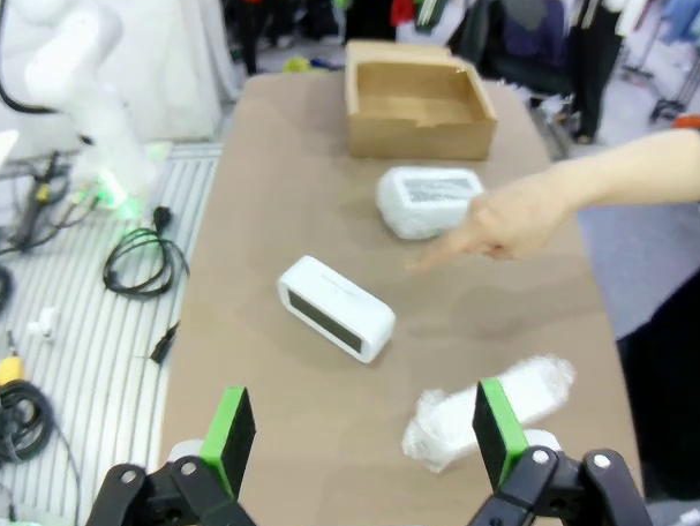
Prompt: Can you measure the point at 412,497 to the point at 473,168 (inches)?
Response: 20.6 inches

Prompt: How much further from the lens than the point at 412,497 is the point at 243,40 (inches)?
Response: 60.2 inches

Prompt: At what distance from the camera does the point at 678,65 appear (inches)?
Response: 127.2 inches

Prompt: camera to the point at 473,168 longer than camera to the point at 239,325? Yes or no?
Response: yes

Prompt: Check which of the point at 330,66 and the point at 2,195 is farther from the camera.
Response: the point at 330,66

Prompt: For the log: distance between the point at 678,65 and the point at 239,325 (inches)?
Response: 203.4 inches

